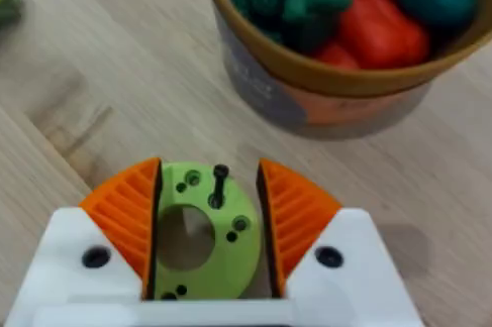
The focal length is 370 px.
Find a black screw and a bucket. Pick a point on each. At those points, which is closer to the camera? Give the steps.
Black screw: pixel (220, 173), depth ~ 20.2 cm
Bucket: pixel (301, 92), depth ~ 17.0 cm
Comparison: 17.0 < 20.2
Answer: bucket
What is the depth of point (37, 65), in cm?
25.7
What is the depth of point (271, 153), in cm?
23.7
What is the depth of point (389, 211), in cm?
22.6
